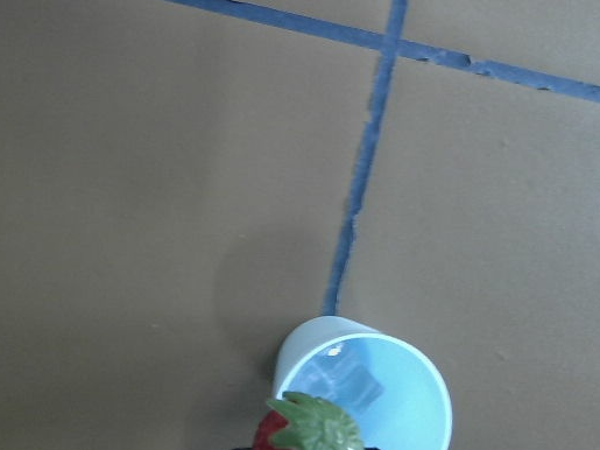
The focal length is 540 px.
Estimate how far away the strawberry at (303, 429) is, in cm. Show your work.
Real span ≈ 3.4 cm
Endpoints: (256, 429), (359, 429)
Apparent span = 359 - 256 = 103 px
Depth = focal length × real span / apparent span = 540 × 3.4 / 103 = 17.8 cm
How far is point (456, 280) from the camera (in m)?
0.319
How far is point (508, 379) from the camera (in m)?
0.321
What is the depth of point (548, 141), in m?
0.324
